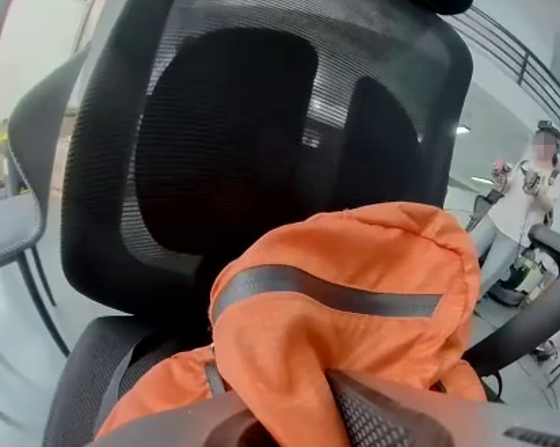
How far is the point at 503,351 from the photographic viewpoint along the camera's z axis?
0.459 feet

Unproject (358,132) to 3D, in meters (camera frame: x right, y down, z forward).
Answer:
(0.082, -0.105, 0.214)

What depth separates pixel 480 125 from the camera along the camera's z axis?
2.576m

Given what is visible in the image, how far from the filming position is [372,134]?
0.217 metres

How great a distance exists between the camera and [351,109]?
20.7cm

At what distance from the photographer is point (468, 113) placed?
250.1 centimetres

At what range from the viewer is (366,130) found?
215 mm

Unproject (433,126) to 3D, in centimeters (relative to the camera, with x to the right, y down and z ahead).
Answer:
(20.2, -14.8, 23.2)

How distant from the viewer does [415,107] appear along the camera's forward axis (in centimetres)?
22.2

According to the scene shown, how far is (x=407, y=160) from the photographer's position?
0.753ft
